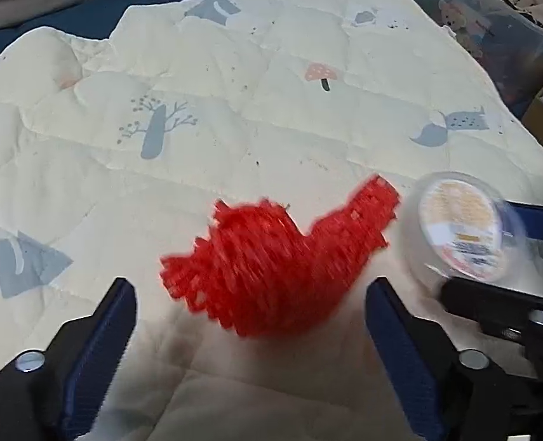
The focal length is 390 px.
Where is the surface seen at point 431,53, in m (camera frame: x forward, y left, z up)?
(0.315, -0.150, 0.149)

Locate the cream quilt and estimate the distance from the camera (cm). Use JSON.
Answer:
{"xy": [186, 107], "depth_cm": 24.9}

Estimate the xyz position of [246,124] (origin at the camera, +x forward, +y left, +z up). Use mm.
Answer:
(246, 16, 61)

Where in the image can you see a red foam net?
[281, 266]

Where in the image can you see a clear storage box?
(503, 31)

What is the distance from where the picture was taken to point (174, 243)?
192 mm

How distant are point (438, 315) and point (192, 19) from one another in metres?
0.288

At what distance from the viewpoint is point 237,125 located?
24.4 cm

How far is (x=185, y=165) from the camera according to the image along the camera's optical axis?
221 millimetres

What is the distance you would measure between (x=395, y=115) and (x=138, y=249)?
0.199 meters

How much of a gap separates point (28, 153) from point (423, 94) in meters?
0.295

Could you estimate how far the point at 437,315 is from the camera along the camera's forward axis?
183mm

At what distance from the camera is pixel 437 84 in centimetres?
29.6

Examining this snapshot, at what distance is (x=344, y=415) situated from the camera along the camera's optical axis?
153mm

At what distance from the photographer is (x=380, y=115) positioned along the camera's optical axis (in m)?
0.265

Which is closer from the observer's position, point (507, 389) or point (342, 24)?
point (507, 389)

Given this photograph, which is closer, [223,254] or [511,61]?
[223,254]

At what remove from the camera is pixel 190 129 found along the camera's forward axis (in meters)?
0.238

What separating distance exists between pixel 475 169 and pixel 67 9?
1.210 meters

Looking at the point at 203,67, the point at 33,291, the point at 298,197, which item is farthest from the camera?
the point at 203,67
